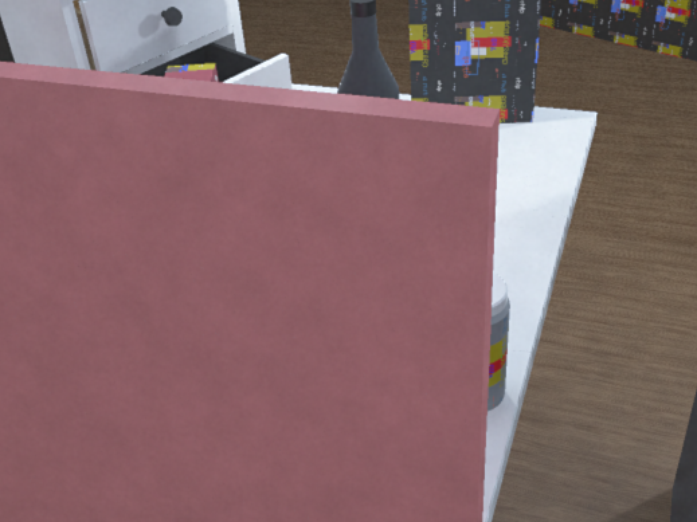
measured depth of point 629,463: 1.87m
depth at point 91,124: 0.53m
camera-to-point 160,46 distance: 1.28m
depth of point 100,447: 0.74m
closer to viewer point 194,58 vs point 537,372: point 194,58
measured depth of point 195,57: 1.42m
